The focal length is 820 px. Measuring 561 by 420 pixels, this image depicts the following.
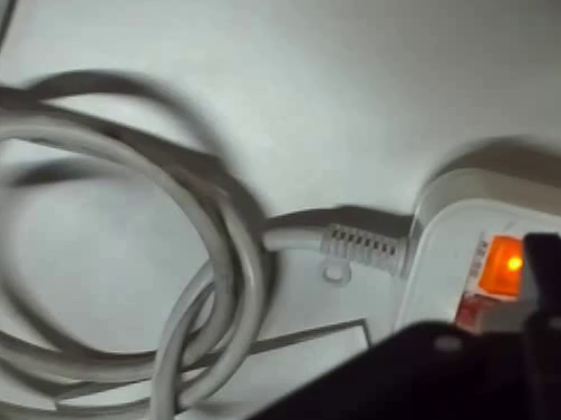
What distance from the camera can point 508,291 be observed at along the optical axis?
265 millimetres

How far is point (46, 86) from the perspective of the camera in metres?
0.303

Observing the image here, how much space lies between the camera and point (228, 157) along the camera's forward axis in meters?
0.302

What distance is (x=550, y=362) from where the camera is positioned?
11.2cm

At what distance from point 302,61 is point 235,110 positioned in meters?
0.030

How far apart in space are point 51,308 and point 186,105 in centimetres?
9.8

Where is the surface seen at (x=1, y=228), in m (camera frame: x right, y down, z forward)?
(-0.101, 0.007, 0.324)

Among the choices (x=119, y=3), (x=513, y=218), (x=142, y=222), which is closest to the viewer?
(x=513, y=218)

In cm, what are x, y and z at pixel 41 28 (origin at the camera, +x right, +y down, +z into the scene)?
(-8.0, -6.2, 29.6)

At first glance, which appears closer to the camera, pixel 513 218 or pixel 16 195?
pixel 513 218

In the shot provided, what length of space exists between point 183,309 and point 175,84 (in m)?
0.084

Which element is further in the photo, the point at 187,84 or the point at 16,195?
the point at 16,195

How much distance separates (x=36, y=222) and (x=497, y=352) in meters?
0.231

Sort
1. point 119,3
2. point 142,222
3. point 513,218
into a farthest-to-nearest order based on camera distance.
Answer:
point 142,222 → point 119,3 → point 513,218

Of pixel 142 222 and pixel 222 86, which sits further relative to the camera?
pixel 142 222

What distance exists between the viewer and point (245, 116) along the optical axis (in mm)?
296

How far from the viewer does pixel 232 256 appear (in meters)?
0.297

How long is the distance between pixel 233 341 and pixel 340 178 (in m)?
0.071

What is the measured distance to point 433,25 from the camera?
27.5cm

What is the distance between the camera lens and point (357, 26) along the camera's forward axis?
11.00 inches

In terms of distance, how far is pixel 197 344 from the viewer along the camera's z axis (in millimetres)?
319

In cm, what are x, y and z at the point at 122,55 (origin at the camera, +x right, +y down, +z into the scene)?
(-5.3, -5.4, 29.5)

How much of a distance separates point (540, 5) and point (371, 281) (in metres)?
0.118
